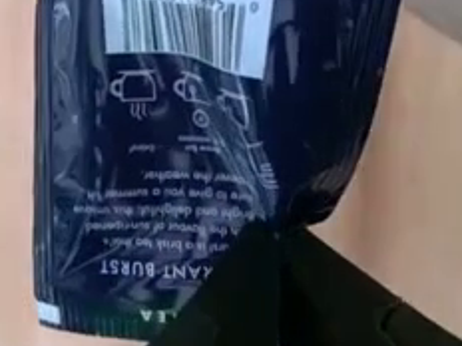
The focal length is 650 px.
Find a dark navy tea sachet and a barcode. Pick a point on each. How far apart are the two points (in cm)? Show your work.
Dark navy tea sachet: pixel (216, 18), depth ≈ 9.9 cm
Barcode: pixel (166, 18), depth ≈ 10.3 cm
Difference in the image plane ≈ 0.8 cm
Depth difference = 10.3 - 9.9 = 0.4 cm
Straight-line distance = √(difference in the image plane² + depth difference²) = √(0.8² + 0.4²) = 0.9 cm
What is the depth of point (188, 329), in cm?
6.9
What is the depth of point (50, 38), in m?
0.11
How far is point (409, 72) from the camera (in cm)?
18.3
